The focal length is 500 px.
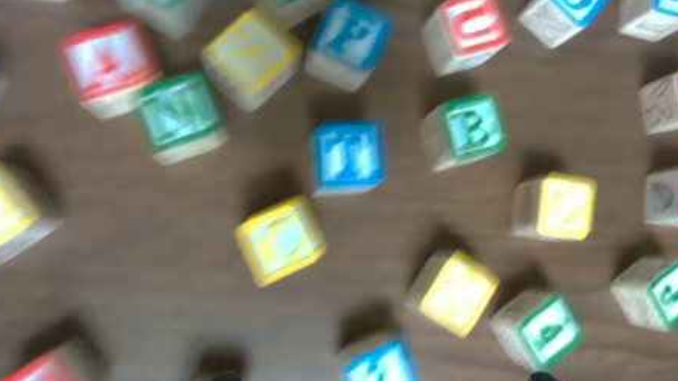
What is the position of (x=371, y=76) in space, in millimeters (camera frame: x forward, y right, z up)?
(280, 18, 62)

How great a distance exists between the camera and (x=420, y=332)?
269 millimetres

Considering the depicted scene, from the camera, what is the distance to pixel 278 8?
0.25m

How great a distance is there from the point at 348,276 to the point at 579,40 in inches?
7.99

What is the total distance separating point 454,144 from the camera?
25.2cm

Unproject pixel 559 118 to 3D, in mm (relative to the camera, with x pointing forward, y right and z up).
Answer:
(296, 133, 44)

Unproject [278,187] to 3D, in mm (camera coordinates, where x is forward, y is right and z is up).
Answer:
(266, -31, 1)

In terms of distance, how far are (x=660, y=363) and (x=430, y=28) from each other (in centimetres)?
24.7

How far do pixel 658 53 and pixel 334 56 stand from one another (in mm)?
219

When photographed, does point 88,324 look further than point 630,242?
No

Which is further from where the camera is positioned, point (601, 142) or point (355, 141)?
point (601, 142)

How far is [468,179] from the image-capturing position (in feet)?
0.93

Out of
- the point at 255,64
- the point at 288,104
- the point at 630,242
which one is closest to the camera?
the point at 255,64

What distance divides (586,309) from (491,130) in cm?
12.7

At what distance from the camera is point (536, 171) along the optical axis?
0.29 metres

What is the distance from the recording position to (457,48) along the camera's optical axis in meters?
0.26

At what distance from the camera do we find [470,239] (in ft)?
0.92

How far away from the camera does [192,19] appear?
26.4 centimetres

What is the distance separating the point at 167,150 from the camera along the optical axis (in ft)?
0.76

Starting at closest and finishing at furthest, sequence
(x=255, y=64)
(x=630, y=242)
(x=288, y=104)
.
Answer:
(x=255, y=64)
(x=288, y=104)
(x=630, y=242)

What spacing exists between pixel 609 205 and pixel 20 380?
0.32m

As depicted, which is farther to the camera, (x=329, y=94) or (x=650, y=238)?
(x=650, y=238)
